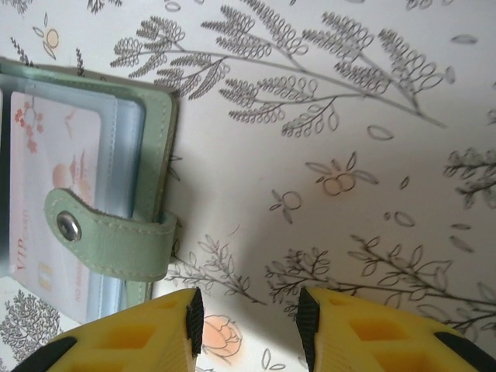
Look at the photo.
Which item is farther from the fingertips of the robot's gripper, the blossom-printed card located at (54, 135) or the card holder located at (125, 244)? blossom-printed card
Would a 21 mm advance along the gripper axis move the fingertips beyond the level of the metal snap? (yes/no) yes
Does the metal snap need to move down or up in the image so that it reaches the blossom-printed card? up
To place the metal snap at the horizontal centre of the image, should we move it left or right? right
